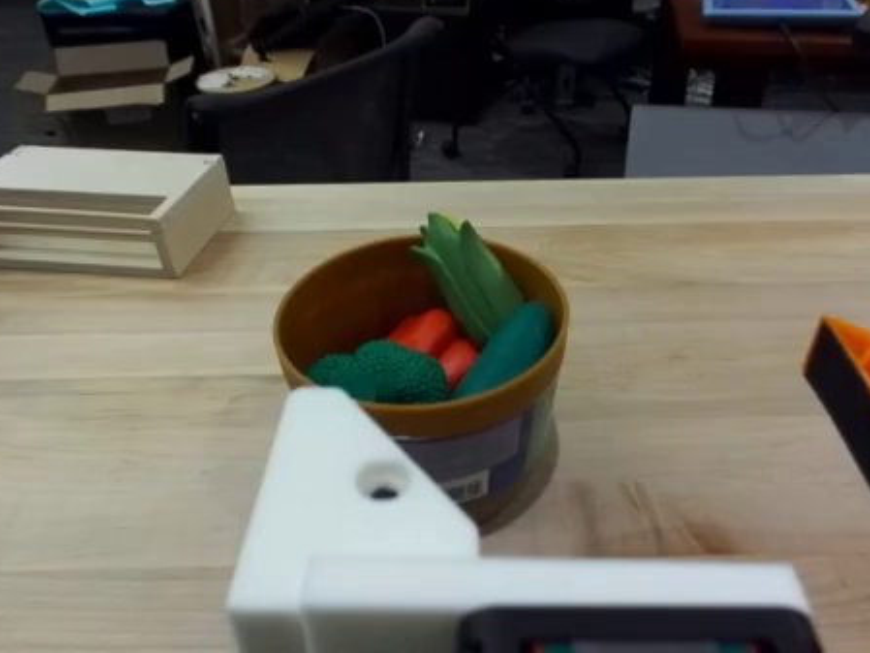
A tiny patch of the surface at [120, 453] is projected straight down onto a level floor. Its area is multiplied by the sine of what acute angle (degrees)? 90°
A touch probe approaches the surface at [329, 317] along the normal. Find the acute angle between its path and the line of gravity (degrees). 84°
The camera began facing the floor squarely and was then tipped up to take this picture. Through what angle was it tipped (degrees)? 52°
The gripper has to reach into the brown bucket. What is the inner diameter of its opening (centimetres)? 13 centimetres
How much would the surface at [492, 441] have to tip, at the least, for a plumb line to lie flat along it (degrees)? 4°
